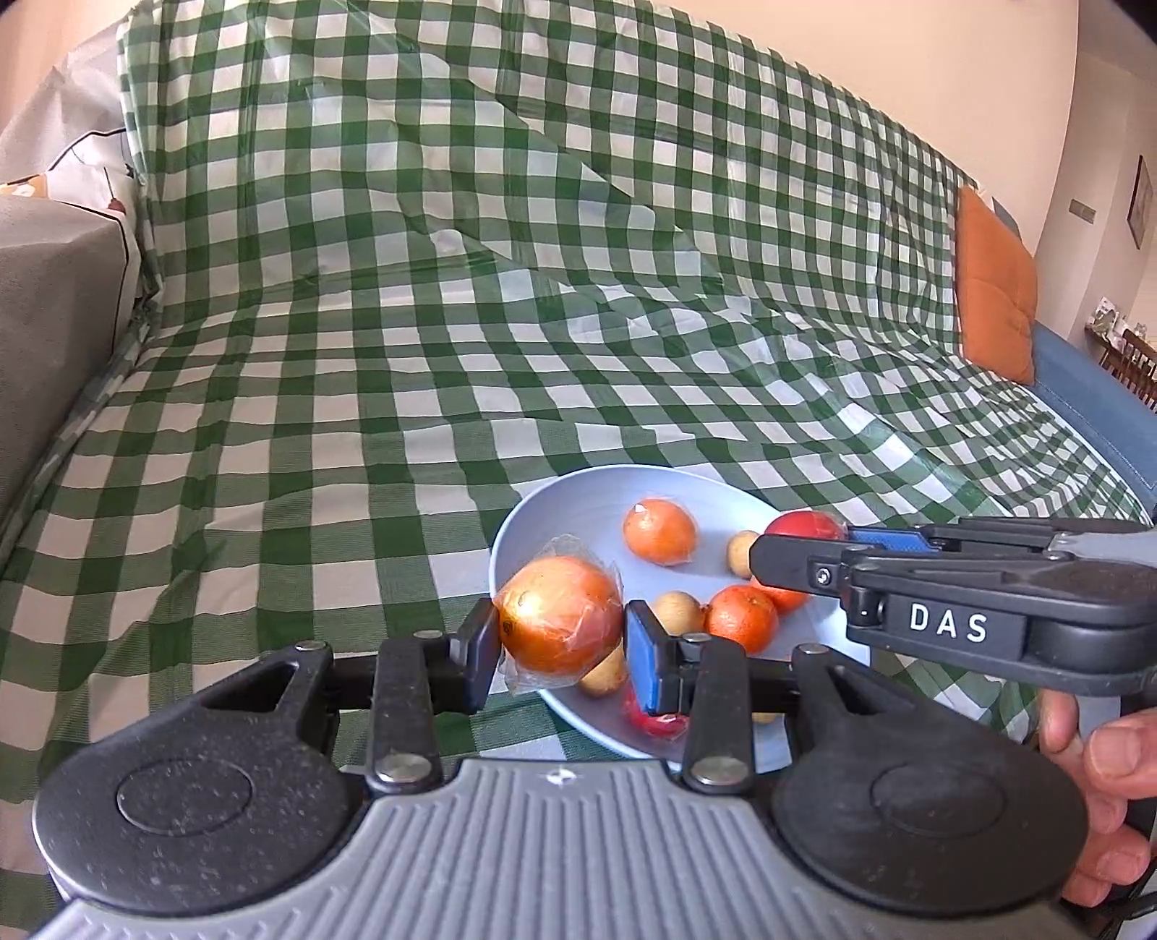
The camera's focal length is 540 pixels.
Of the orange fruit at pixel [660, 533] and the orange cushion, the more distant from the viewpoint is the orange cushion.
A straight line from the plate at pixel [584, 504] to the orange fruit at pixel [660, 533] would be 2.0 inches long.
The orange fruit at pixel [660, 533] is roughly 1.6 inches across.
In this image, the depth of the plate is roughly 12.2 inches.
